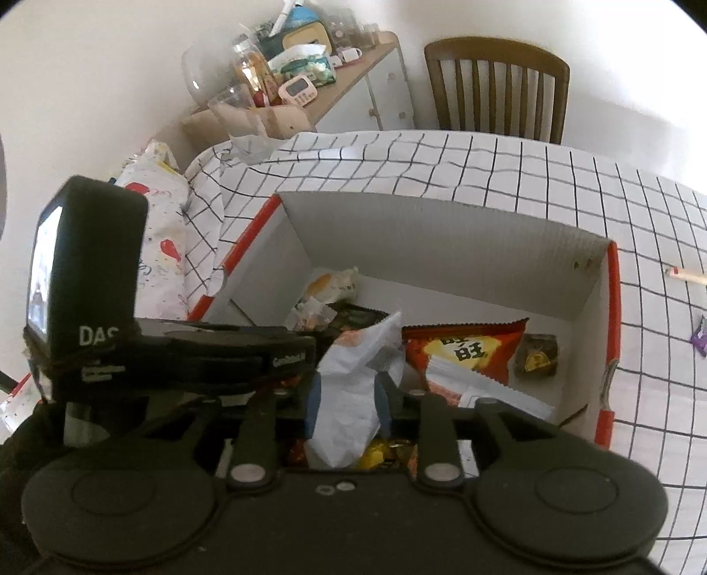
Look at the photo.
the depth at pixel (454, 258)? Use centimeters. Roughly 24.6cm.
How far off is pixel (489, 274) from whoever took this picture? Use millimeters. Pixel (489, 274) sits about 241mm away.
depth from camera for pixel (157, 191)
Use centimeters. Around 43.0cm.
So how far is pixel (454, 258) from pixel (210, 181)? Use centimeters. roughly 40.7cm
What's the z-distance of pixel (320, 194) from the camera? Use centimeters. 25.4cm from the camera.
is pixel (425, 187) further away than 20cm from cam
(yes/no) Yes
